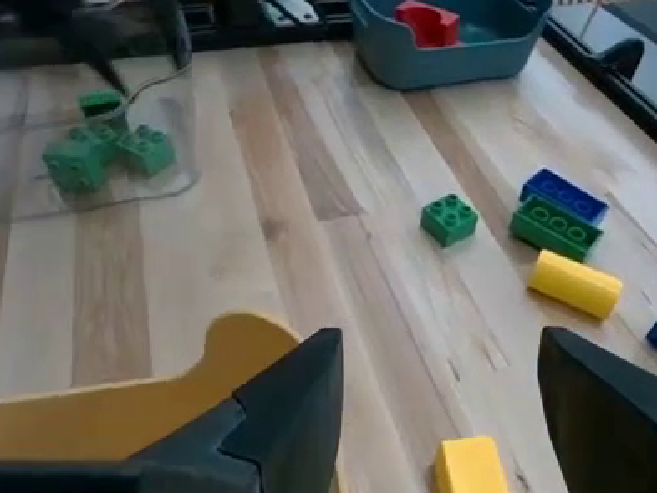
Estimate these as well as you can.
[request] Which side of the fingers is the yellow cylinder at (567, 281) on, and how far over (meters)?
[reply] right: 0.117 meters
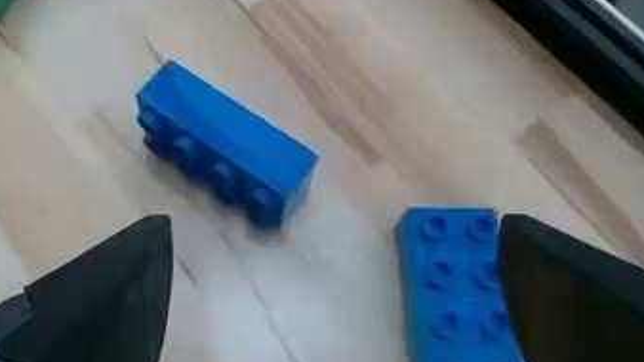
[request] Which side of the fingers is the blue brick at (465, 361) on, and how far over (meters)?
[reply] right: 0.050 meters
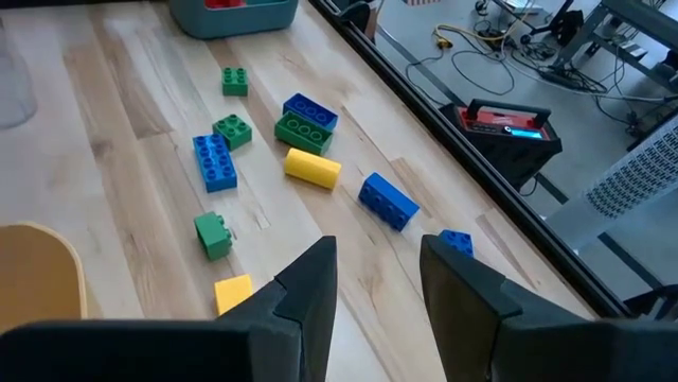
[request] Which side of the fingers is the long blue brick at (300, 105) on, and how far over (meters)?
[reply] left: 0.066 meters
